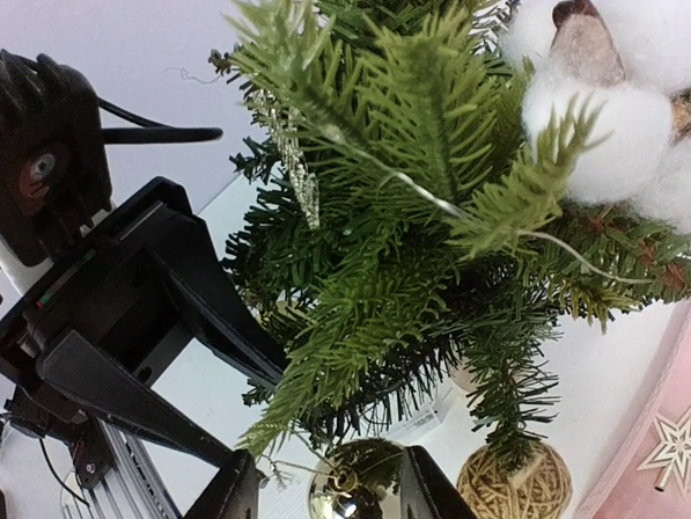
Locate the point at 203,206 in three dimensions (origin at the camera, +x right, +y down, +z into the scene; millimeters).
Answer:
(-256, -95, 682)

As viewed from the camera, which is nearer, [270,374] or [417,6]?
[417,6]

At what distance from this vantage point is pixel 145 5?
0.456 m

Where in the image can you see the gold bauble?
(351, 501)

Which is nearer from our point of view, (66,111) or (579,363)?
(66,111)

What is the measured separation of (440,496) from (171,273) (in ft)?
0.340

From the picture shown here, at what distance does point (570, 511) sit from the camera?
251mm

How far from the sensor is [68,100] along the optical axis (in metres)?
0.068

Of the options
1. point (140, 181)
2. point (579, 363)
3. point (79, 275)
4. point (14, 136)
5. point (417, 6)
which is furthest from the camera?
point (140, 181)

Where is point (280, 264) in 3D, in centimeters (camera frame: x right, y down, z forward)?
(-2.1, 0.2, 13.0)

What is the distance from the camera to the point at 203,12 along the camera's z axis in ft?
1.706

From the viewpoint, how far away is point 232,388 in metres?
0.438

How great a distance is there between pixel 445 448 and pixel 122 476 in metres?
0.398

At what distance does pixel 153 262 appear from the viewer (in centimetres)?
12.9

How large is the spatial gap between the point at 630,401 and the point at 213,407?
0.444 metres

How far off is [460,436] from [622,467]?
154mm

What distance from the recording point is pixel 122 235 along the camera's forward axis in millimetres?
127

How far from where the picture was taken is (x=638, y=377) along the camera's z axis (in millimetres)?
291
